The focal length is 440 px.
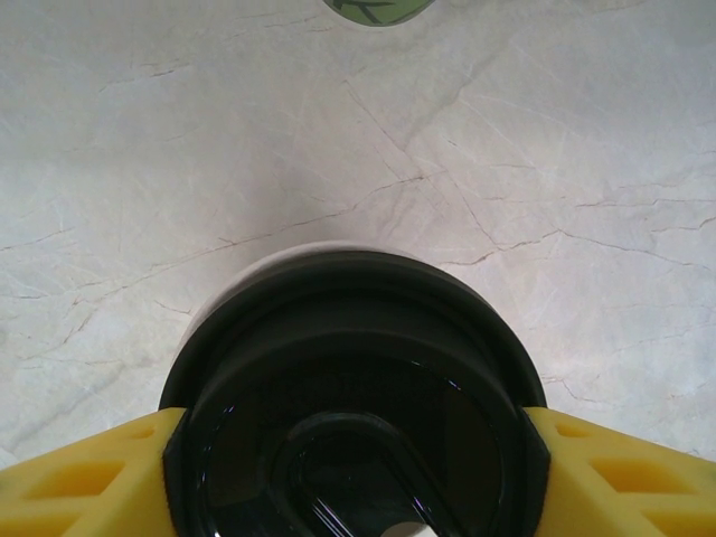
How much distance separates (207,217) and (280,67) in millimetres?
76

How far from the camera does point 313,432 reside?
84 millimetres

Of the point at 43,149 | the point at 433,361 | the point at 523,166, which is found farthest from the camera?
the point at 523,166

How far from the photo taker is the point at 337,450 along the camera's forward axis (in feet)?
0.289

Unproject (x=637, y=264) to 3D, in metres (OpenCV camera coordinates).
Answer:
(0.162, -0.003, 0.247)

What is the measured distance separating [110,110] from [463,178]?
0.166 m

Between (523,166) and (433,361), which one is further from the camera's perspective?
(523,166)

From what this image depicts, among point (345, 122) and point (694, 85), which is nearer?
point (345, 122)

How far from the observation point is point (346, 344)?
0.263 ft

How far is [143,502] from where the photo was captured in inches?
2.74

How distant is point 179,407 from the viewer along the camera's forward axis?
90mm

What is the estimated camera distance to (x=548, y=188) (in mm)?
230

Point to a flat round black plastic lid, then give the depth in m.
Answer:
[352, 370], 0.083 m

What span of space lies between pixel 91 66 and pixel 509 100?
0.193 meters

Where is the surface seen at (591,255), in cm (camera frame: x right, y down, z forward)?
(13.2, -0.8, 24.1)

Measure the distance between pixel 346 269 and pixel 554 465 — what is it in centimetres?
5.1

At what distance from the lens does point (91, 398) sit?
0.207 meters

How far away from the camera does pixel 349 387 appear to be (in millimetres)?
84
